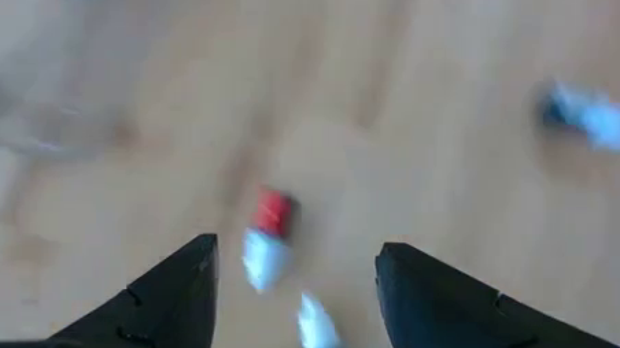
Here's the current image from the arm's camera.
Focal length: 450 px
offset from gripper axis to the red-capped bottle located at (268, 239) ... left by 0.3 inches and down by 1.8 inches
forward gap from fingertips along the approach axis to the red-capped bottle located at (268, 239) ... 3.8 inches
